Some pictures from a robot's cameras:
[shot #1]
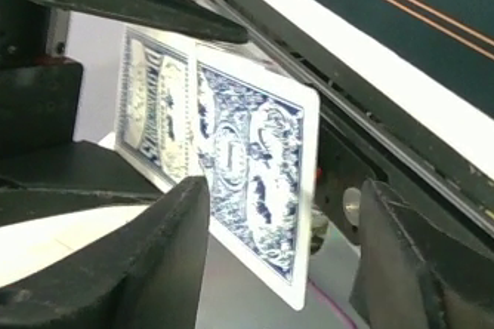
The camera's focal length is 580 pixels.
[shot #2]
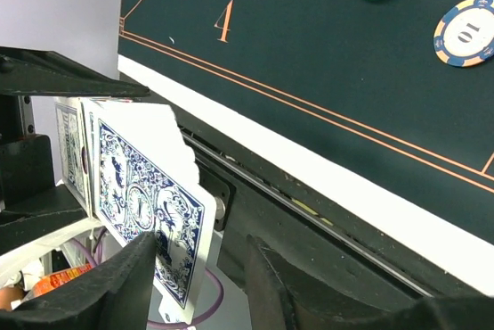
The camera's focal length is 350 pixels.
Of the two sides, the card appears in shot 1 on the left.
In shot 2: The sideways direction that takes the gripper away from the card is right.
